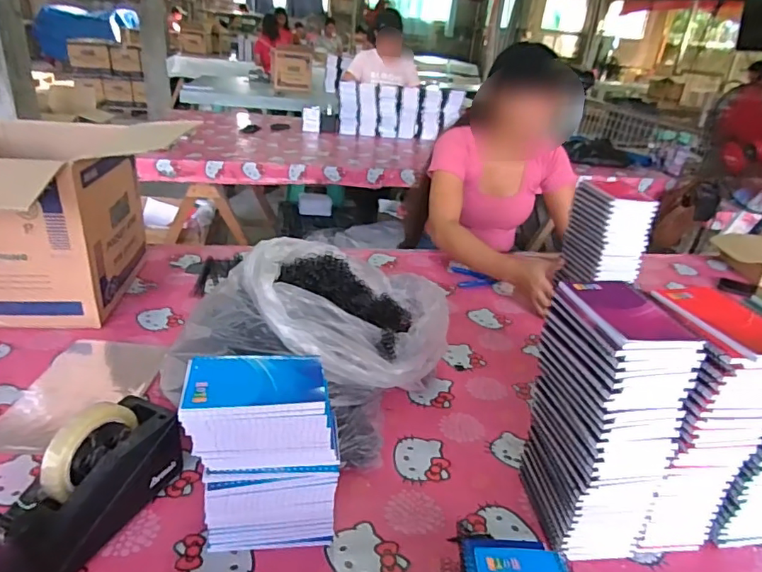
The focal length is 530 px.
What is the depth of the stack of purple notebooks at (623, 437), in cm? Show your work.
Opposite edges: (639, 290), (559, 553)
Actual size ≈ 31.0 cm
Size in the image = √((639 − 559)² + (553 − 290)²) = 275 px
Depth = focal length × actual size / size in the image = 530 × 31.0 / 275 = 59.7 cm
